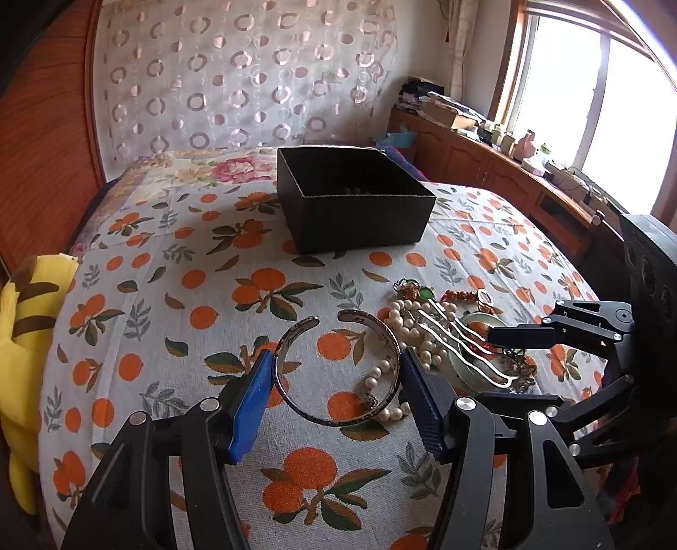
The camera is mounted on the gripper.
### The point at (520, 220) vs the point at (143, 353): is the first one farther from the camera?
1: Yes
2: No
1: Yes

### How far is the point at (250, 237) away from the point at (228, 318)?
1: 63 mm
2: 205 mm
3: 138 mm
4: 93 mm
4: 93 mm

### What's the distance to the point at (250, 237) from the camera position?
1: 231 mm
2: 125 mm
3: 36 mm
4: 67 mm
1: 231 mm

